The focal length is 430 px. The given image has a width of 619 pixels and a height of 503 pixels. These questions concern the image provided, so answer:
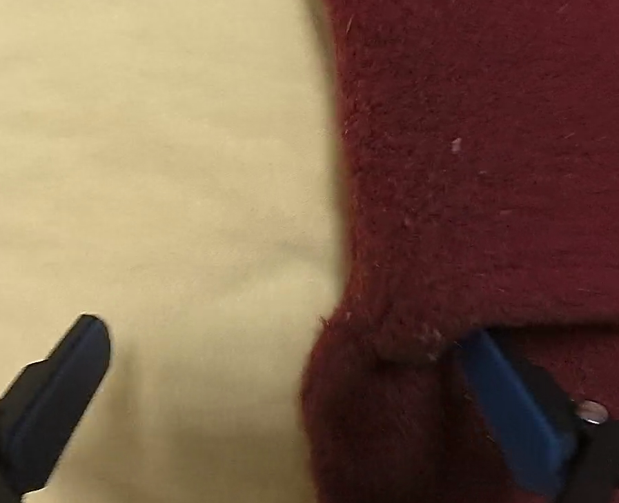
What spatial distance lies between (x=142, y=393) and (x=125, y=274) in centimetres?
4.1

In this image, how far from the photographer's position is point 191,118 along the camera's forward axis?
14.5 cm

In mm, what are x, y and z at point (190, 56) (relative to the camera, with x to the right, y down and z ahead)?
(-46, -75, 148)

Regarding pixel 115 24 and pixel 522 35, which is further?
pixel 115 24

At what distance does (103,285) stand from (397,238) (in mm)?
99

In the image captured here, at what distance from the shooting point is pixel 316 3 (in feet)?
0.494

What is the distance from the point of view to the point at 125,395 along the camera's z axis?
13.1 cm

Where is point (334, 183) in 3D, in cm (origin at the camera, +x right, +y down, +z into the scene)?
(0.8, -2.3, 14.1)

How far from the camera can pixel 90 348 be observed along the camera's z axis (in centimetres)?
9.7

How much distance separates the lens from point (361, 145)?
116 millimetres

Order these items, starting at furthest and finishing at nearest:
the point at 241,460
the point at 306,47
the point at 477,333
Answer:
the point at 306,47, the point at 241,460, the point at 477,333

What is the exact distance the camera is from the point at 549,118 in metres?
0.120

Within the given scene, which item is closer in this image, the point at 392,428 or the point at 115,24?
the point at 392,428

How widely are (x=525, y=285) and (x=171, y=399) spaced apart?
0.374 ft

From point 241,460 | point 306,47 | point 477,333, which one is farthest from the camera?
point 306,47

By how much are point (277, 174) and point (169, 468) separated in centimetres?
10.8

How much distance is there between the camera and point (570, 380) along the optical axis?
0.113 meters

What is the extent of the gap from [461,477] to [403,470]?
0.019 metres

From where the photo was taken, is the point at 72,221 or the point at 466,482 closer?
the point at 466,482

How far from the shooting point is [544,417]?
0.071 meters

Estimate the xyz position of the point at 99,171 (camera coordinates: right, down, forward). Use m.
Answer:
(-0.078, -0.028, 0.142)

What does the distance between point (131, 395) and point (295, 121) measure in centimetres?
11.1

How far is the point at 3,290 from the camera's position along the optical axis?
0.137m
